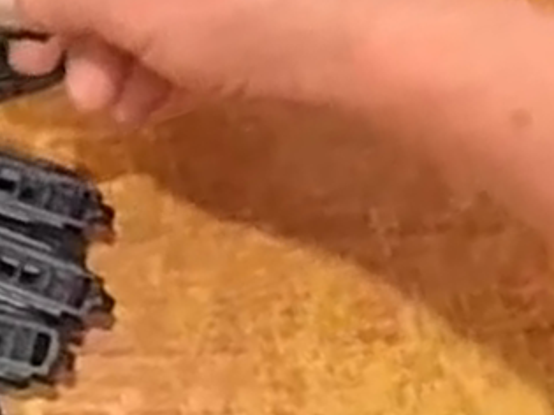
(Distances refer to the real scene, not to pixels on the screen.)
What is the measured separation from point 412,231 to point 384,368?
4.4 centimetres

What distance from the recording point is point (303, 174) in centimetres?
43.1

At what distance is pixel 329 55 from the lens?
0.32 m

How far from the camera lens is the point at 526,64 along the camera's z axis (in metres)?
0.30

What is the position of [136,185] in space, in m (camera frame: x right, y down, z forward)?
(-0.043, -0.007, 0.423)

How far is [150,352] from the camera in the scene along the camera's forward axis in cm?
40.4

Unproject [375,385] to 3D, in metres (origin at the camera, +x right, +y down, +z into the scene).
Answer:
(0.028, 0.052, 0.410)

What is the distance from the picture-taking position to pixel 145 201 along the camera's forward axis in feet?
1.38

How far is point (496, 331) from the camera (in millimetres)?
422

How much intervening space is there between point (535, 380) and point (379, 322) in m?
0.05

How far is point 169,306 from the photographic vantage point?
1.345ft

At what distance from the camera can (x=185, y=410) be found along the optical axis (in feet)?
1.31

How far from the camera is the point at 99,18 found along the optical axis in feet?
1.12

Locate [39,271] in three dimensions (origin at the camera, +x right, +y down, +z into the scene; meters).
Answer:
(-0.068, 0.018, 0.390)

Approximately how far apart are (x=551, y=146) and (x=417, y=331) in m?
0.13
